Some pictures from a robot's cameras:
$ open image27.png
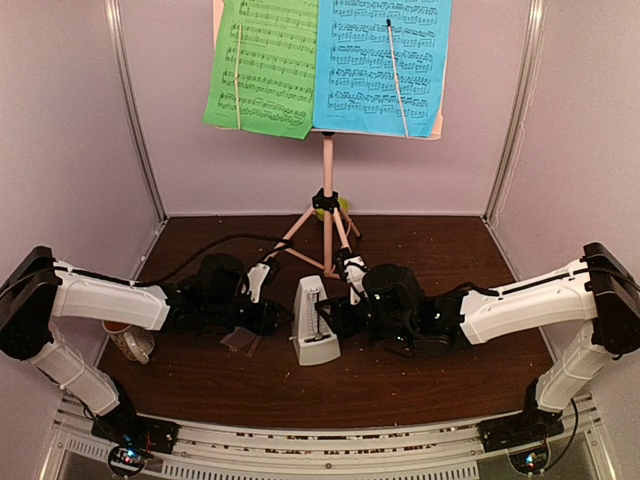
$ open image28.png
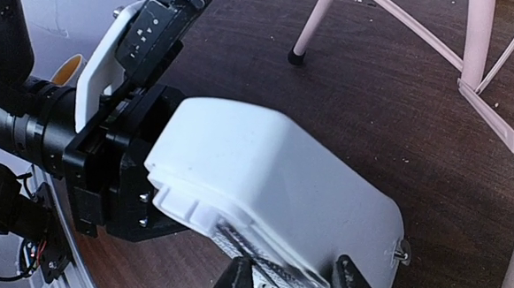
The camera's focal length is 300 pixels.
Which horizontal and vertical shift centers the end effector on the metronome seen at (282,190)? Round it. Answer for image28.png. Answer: About 0 cm to the left and 3 cm up.
